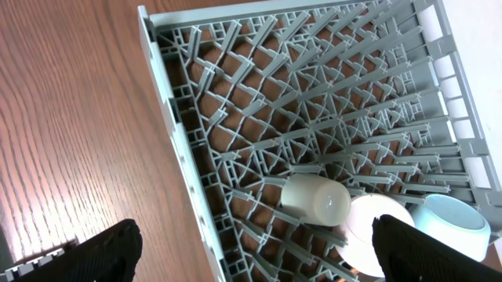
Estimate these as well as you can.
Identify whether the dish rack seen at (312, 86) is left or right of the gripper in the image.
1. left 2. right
2.

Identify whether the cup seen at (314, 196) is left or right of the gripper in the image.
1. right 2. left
1.

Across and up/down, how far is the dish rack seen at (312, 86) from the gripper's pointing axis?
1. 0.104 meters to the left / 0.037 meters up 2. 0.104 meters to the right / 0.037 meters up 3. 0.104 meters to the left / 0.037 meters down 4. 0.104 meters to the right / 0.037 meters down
4.

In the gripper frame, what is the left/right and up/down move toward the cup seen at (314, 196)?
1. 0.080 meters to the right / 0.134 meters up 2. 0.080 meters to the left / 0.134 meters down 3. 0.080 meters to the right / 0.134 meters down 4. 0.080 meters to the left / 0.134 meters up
3.

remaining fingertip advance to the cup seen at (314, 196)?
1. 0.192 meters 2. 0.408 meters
1.

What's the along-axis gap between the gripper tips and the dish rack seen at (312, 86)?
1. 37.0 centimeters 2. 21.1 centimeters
1.

